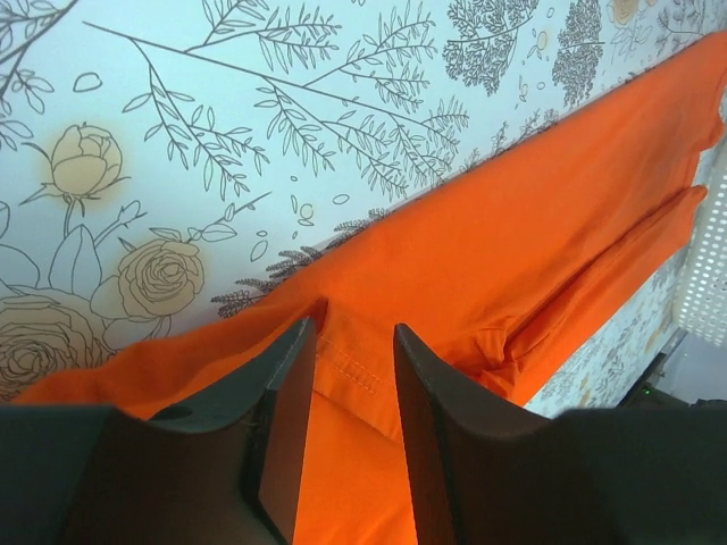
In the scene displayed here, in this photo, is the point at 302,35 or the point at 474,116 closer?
the point at 302,35

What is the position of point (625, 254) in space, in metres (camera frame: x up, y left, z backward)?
(0.020, -0.247, -0.402)

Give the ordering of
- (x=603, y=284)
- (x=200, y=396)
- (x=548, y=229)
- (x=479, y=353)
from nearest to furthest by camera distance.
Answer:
(x=200, y=396) → (x=479, y=353) → (x=548, y=229) → (x=603, y=284)

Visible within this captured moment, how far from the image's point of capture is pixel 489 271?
0.258 metres

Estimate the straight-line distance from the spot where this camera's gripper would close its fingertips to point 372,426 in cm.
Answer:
6.1

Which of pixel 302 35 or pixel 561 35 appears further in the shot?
pixel 561 35

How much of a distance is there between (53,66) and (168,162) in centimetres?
3.4

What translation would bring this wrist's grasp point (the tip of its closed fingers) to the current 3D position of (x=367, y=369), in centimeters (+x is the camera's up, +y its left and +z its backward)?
(-1.9, -0.7, -2.8)

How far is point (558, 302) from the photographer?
0.328 metres

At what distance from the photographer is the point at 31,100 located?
10.4cm

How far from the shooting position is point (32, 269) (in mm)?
115

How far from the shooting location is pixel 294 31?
0.463 ft

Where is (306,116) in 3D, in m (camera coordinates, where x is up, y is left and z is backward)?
(0.055, 0.017, -0.154)

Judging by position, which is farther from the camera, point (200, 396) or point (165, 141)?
point (165, 141)

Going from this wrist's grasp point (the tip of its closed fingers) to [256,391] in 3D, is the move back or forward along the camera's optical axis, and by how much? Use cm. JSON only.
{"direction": "back", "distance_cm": 6.3}

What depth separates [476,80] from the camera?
206mm

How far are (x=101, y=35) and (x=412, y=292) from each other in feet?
0.499

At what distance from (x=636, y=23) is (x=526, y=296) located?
196mm

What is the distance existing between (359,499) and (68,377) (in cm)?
14.6

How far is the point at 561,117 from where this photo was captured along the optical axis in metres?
0.268

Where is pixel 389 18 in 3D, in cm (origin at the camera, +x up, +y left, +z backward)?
(9.5, -1.3, -16.3)

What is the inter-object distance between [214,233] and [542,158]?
0.657 feet

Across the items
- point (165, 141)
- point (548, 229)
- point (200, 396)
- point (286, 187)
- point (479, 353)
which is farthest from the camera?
point (548, 229)

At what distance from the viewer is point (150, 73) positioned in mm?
119

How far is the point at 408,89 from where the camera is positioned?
0.180 meters

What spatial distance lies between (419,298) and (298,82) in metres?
0.114

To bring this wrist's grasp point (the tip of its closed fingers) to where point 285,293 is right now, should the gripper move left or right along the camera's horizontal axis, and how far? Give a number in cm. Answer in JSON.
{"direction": "left", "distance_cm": 2.4}
